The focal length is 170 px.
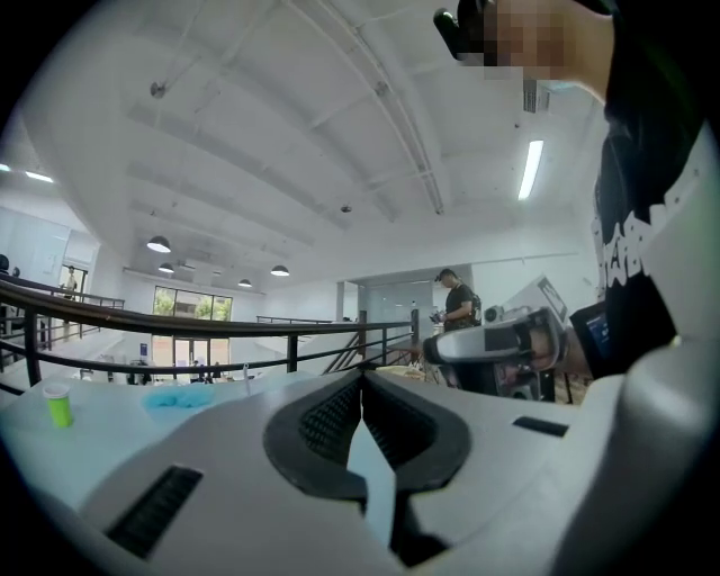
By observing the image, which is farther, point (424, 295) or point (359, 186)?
point (424, 295)

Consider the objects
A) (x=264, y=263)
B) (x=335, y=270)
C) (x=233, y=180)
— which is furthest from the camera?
(x=264, y=263)

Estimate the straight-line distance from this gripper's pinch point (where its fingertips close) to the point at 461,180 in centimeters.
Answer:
396.8

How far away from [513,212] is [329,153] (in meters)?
3.912

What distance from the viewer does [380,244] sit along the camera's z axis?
4518mm

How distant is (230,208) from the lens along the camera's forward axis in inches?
139.21

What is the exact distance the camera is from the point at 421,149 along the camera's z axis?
204.8 cm

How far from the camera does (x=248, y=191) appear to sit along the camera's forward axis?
3276 millimetres

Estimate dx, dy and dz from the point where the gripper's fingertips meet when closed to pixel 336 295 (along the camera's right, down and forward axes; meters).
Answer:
(-0.756, 0.171, 5.118)

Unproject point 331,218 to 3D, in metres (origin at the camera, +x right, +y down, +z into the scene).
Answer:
(-0.820, -1.906, 4.465)

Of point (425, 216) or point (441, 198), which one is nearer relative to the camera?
point (441, 198)

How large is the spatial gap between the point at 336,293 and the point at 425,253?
2.833 metres

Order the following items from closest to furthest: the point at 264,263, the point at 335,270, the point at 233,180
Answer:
the point at 233,180 → the point at 335,270 → the point at 264,263

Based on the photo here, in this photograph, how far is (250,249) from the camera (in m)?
5.351

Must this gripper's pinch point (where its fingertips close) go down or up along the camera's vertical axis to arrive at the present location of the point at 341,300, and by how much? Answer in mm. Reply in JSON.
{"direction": "down", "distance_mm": 359}

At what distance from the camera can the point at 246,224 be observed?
14.208 ft

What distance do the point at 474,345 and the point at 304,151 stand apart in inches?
139.99

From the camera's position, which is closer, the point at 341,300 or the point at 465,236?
the point at 465,236

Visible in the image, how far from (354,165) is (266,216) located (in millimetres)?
3020

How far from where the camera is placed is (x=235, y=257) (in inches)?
223.70

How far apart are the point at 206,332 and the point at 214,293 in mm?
6662

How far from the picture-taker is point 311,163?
274.1 cm

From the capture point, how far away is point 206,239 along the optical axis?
4.487 meters

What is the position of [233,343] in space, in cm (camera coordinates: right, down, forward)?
(-585.3, 255.6, 657.8)

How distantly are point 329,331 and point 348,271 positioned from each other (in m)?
3.737

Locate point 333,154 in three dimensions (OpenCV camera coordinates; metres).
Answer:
(-0.462, -2.239, 2.421)

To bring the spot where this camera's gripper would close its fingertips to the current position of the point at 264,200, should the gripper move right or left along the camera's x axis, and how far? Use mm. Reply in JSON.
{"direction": "left", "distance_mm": 2409}
